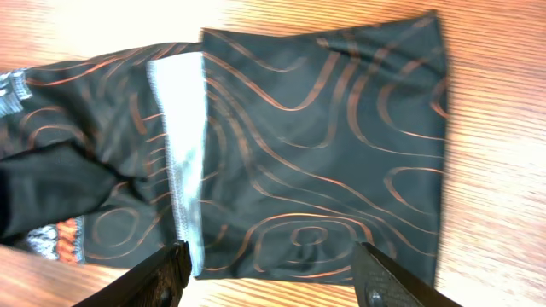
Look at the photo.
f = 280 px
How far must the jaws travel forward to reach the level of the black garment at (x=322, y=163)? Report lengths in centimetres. 10.4 cm along the approach axis.
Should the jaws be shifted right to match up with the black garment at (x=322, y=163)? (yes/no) yes
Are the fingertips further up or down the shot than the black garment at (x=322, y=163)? The fingertips are further down in the shot.
